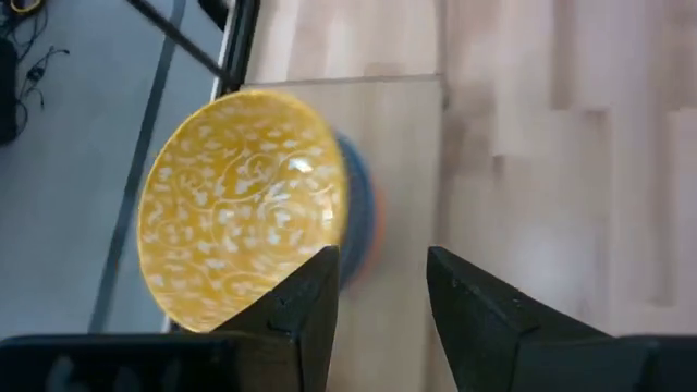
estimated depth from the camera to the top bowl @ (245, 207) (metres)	0.19
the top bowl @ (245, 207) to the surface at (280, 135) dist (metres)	0.04
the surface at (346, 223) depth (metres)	0.15
